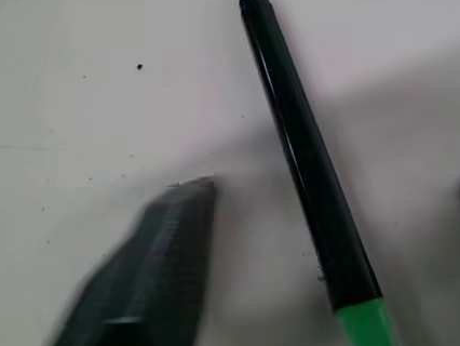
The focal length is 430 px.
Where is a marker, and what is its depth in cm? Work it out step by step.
Pixel: (353, 289)
Opposite edges: (301, 204), (342, 189)
Size in the image = √((342 - 301)² + (204 - 189)²) = 44 px
Physical size ≈ 1.0 cm
Depth = focal length × physical size / size in the image = 430 × 1.0 / 44 = 9.8 cm
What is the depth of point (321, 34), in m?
0.123
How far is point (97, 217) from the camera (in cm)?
10.7
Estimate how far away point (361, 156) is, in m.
0.110
